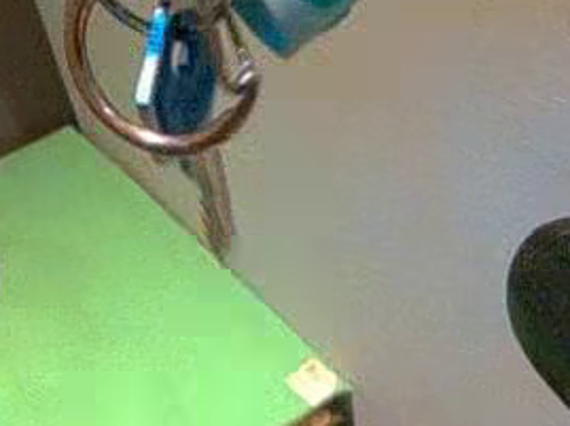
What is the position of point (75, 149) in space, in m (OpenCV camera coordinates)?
(-0.203, -0.061, 0.812)

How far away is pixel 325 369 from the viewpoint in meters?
0.513

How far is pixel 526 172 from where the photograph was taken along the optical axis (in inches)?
11.09

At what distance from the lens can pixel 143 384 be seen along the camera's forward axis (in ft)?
1.749

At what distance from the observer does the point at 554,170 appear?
270 millimetres

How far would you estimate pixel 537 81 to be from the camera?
261 millimetres

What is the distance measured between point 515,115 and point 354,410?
27.4 cm

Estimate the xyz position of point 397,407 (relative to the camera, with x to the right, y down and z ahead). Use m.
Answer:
(0.057, 0.100, 0.454)

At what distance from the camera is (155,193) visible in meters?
0.702

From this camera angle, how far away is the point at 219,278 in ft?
1.981

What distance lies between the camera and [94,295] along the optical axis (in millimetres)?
618
